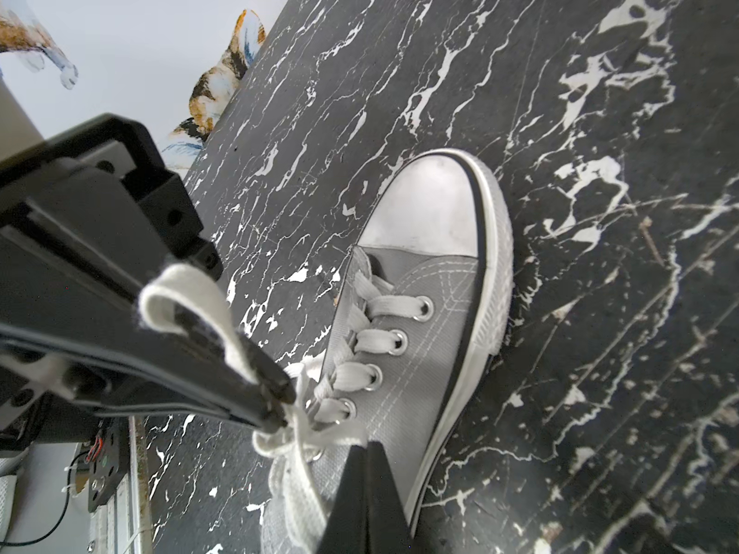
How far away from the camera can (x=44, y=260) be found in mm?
76

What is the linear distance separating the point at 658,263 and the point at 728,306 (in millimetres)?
23

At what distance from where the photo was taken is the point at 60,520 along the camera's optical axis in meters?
0.365

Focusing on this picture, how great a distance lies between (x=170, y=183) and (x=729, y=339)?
197mm

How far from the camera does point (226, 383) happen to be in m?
0.075

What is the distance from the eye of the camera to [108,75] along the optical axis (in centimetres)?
46.8

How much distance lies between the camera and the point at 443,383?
119 millimetres

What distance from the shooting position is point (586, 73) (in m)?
0.161

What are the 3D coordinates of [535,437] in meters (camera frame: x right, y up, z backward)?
(0.067, -0.061, -0.126)

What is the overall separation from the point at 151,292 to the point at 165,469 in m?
0.300

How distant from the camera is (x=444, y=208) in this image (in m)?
0.135

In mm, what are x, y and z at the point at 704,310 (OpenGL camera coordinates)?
(118, -11, -109)

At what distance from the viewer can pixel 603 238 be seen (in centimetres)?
13.4

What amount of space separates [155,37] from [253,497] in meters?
0.607

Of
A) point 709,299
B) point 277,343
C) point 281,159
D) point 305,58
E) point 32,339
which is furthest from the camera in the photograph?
point 305,58

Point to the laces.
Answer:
(187,291)

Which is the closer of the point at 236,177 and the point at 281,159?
the point at 281,159

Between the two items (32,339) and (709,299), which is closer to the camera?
(32,339)
